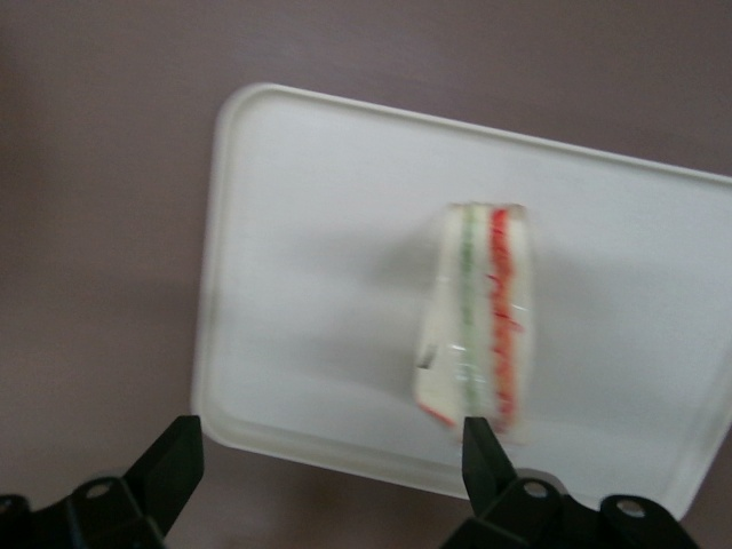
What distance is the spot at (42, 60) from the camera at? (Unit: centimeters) That's 29.1 cm.
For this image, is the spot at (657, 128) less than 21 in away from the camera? Yes.
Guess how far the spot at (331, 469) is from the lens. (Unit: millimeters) It's about 357 mm away.
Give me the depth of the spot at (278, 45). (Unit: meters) The camera is 0.275 m from the spot at (278, 45).
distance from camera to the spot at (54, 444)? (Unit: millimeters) Around 375 mm.
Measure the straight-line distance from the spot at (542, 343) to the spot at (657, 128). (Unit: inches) That's roughly 6.0 in.
